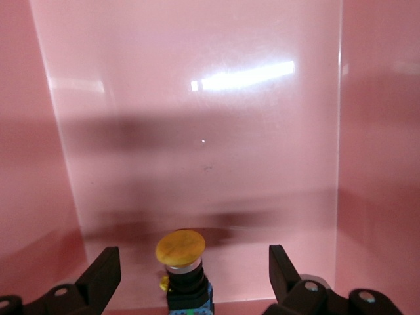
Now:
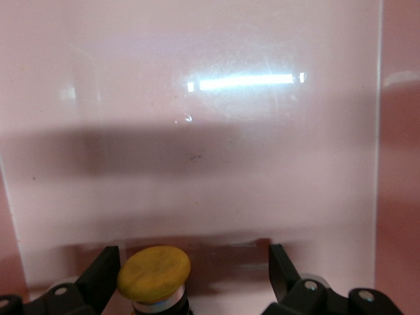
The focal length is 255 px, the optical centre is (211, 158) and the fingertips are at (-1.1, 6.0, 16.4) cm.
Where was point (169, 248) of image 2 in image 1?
[190, 232]
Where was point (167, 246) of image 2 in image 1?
[188, 230]
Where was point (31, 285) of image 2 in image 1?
[85, 234]
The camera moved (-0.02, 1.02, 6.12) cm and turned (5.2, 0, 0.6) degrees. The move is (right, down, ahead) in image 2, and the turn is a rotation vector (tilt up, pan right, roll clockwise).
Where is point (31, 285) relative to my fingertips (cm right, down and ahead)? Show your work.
Match in image 1: (85, 234)
Lens distortion: small
Without the rotation = (85, 234) rotated by (-5.2, 0, -0.6) degrees = (82, 261)
Shift in x = 82 − 31 = 51 px
Pixels from centre = 82 − 211 = -129 px
Depth = (focal length × move right − pixels from centre × move ahead) / shift = (255 × (-0.02) − (-129) × 6.12) / 51 = (-5.1 − (-789.48)) / 51 = 784.38 / 51 = 15.4 cm
Right of the camera ≈ -11.0 cm
Down from the camera ≈ 7.8 cm
Offset = (right, down, depth) − fingertips = (-11.0, 7.8, 15.4) − (-1.1, 6.0, 16.4) = (-9.9, 1.8, -1.0) cm
Is that point where the fingertips would close? no
